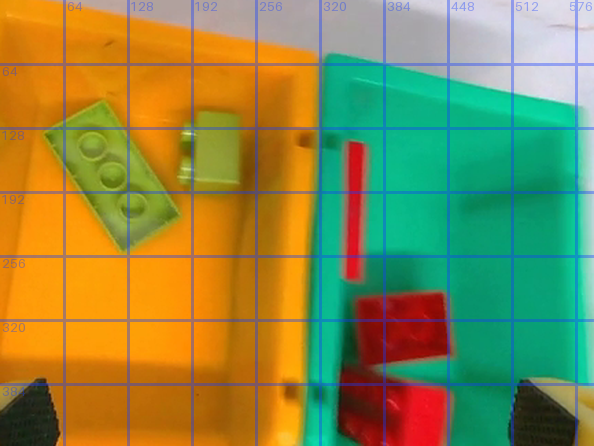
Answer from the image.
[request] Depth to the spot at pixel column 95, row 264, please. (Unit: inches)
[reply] 9.4 in.
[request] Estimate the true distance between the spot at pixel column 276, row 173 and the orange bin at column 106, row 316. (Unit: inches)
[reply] 4.0 in.
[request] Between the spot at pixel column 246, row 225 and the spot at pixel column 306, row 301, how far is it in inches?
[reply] 2.5 in.
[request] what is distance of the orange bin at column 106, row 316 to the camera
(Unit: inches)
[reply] 9.3 in.
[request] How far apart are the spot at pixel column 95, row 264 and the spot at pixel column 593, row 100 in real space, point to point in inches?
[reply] 12.3 in.
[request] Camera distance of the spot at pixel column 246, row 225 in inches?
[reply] 9.5 in.
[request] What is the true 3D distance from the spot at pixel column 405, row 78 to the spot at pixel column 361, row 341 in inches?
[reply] 4.6 in.
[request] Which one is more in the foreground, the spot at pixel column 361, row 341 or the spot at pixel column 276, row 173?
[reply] The spot at pixel column 276, row 173.
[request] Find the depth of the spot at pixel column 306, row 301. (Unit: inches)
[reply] 7.5 in.
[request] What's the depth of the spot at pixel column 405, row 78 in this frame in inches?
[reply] 8.3 in.
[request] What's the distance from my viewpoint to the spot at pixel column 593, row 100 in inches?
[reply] 13.6 in.
